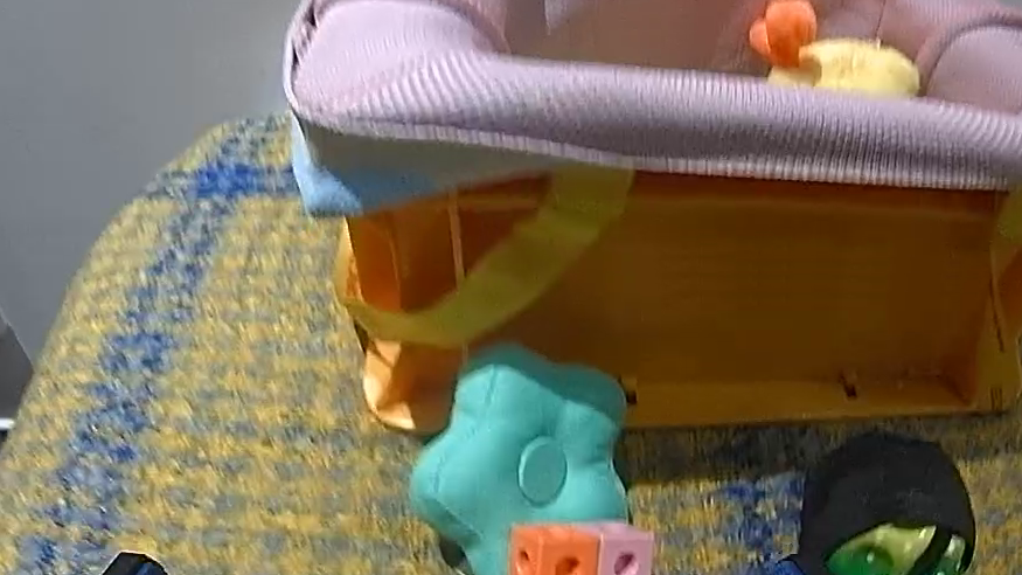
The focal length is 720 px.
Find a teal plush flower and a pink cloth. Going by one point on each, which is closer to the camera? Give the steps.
Teal plush flower: pixel (522, 451), depth ~ 21.6 cm
Pink cloth: pixel (542, 34), depth ~ 27.2 cm
Compare the depths: 21.6 < 27.2
Closer: teal plush flower
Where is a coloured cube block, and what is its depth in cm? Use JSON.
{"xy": [626, 552], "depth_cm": 20.4}
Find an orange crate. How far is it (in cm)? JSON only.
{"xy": [730, 298], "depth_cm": 22.9}
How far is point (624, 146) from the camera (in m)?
0.16
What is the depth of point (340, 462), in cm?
26.1
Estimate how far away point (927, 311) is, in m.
0.23
